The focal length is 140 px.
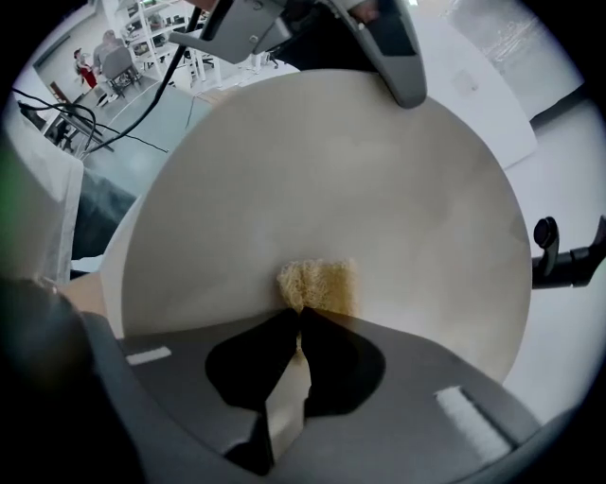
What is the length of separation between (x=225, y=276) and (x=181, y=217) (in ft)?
0.193

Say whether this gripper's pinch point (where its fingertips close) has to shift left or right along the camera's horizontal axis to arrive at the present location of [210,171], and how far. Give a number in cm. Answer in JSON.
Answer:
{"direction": "left", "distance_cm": 6.3}

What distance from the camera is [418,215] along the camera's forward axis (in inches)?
4.11

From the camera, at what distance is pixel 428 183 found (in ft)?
0.335

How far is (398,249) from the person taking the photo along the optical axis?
0.349ft

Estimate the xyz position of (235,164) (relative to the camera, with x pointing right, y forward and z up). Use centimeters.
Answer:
(-5.0, 9.7, 5.6)

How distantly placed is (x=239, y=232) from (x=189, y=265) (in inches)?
1.90

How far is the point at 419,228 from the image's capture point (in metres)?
0.104

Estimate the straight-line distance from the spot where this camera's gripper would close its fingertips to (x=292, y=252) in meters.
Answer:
0.041

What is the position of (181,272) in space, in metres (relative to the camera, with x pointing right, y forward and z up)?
(-0.095, 0.092, -0.029)

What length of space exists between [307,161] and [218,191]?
7.3cm

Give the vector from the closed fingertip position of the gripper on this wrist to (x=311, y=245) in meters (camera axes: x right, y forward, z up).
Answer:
(0.015, 0.005, 0.046)

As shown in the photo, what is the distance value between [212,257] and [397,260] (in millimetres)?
149

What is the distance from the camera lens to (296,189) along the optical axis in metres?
0.108

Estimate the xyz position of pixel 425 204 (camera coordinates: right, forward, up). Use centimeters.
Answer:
(11.5, 10.4, 3.0)

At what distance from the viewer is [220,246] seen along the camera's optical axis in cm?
9.8

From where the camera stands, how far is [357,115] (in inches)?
3.87

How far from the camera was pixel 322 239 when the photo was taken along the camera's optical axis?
0.111 metres

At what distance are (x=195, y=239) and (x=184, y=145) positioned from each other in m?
0.088

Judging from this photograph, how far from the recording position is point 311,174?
0.108m

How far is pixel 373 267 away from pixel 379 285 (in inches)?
0.66
